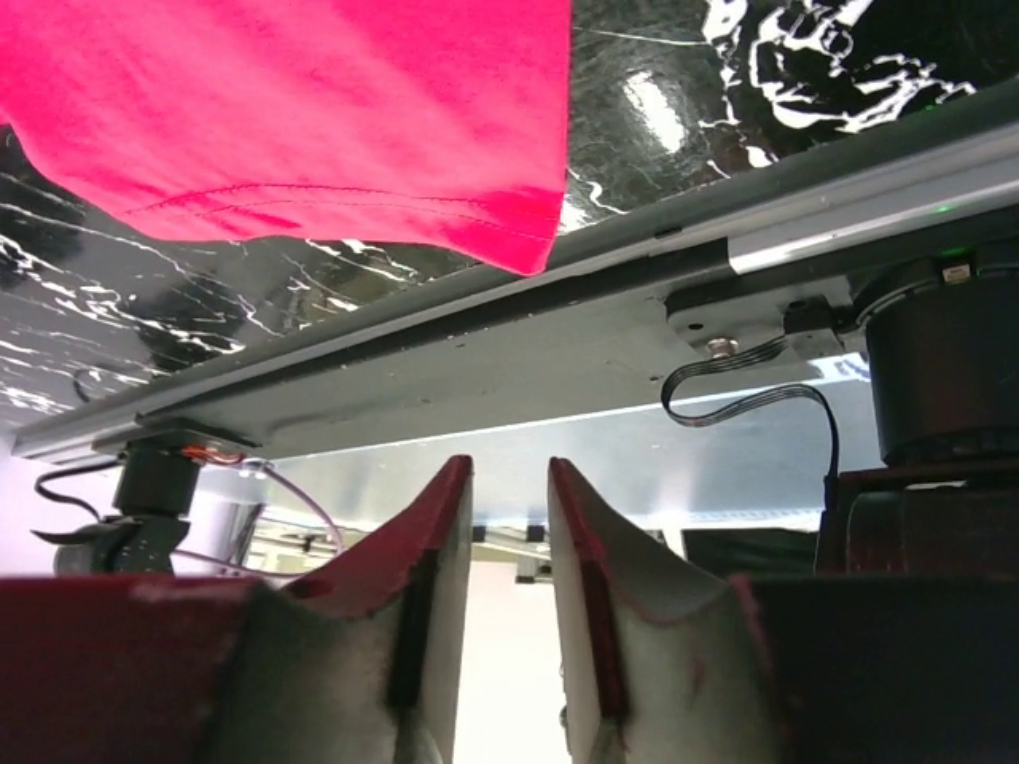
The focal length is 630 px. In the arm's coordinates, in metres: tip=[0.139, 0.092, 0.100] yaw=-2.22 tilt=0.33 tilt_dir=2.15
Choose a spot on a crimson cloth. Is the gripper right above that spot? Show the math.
Crimson cloth: pixel (405, 120)
Going straight down, the gripper lands at: (544, 160)
Gap right in the picture ≈ -0.039 m
Gap up in the picture ≈ 0.014 m
Picture right, in the arm's axes = (cos(yaw), sin(yaw)) = (cos(-2.22), sin(-2.22)) = (-0.605, -0.797)
Picture up, in the arm's axes = (-sin(yaw), cos(yaw)) = (0.797, -0.605)
Move = gap right · picture right + gap up · picture up = -0.039 · (-0.605, -0.797) + 0.014 · (0.797, -0.605) = (0.035, 0.023) m
Goal = tip + move = (0.139, 0.092) + (0.035, 0.023) = (0.174, 0.115) m
Length of the move = √(0.035² + 0.023²) = 0.042 m
Lined up (within 0.02 m)? 0.042 ≥ 0.02, so no
